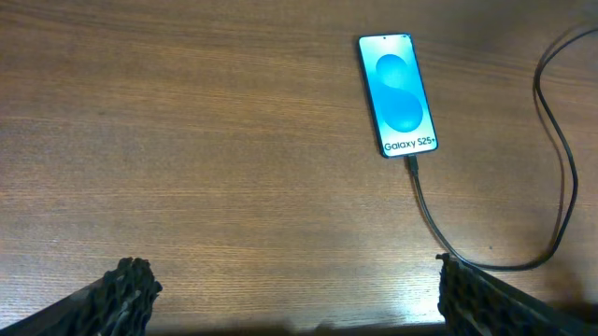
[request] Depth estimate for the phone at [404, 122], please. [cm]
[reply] roughly 37.0 cm
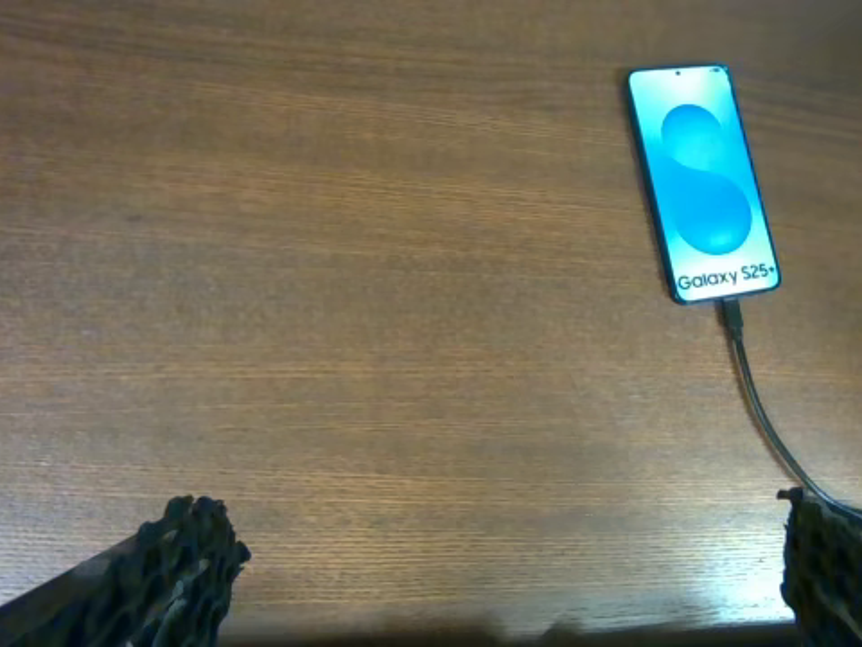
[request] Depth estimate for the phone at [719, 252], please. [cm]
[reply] roughly 36.9 cm
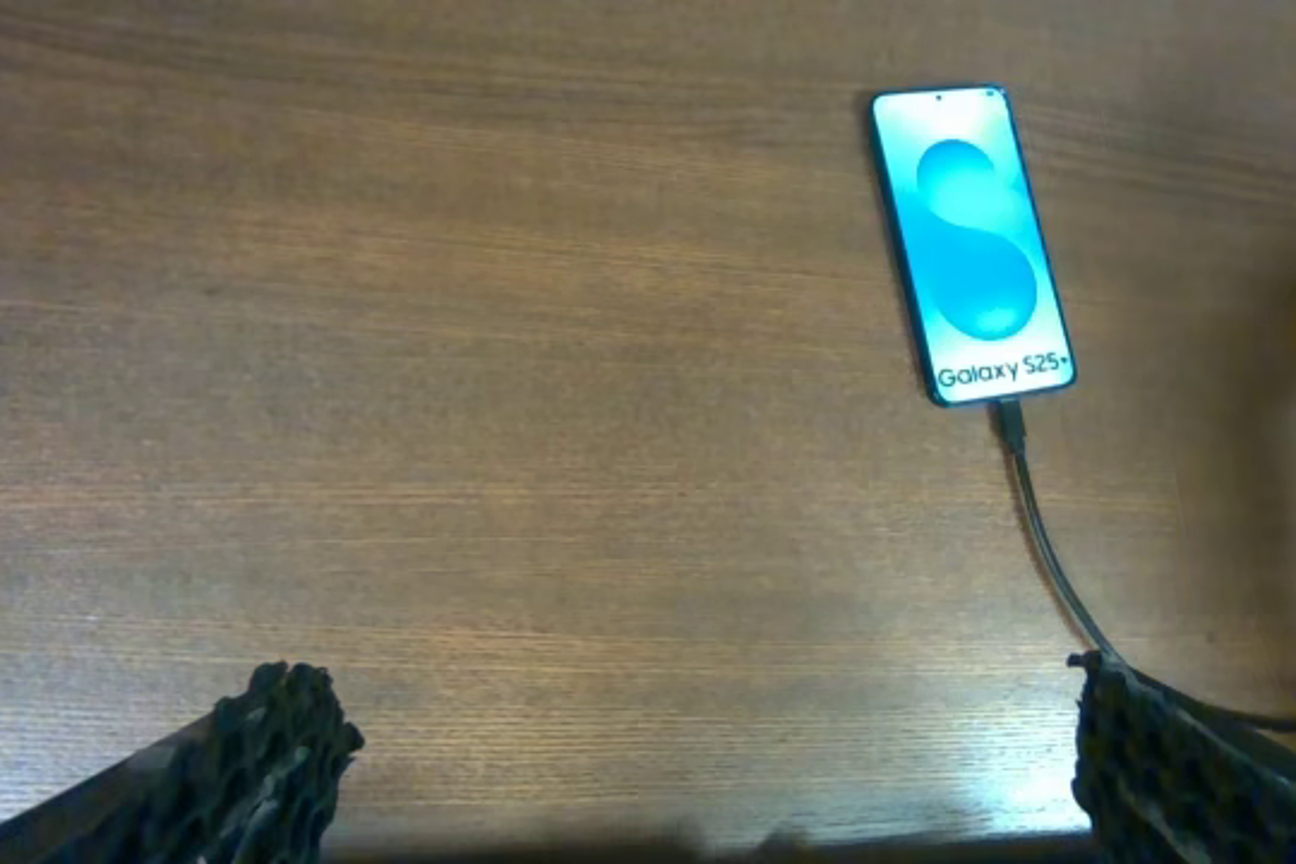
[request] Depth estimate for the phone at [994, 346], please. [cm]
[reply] roughly 36.8 cm
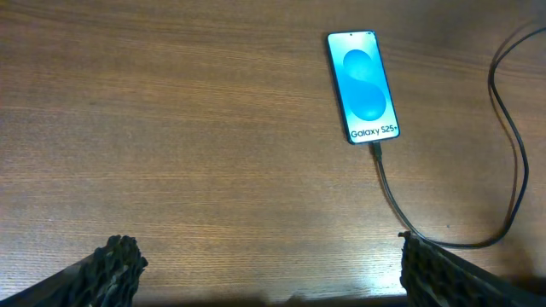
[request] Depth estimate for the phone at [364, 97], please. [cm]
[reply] roughly 37.3 cm
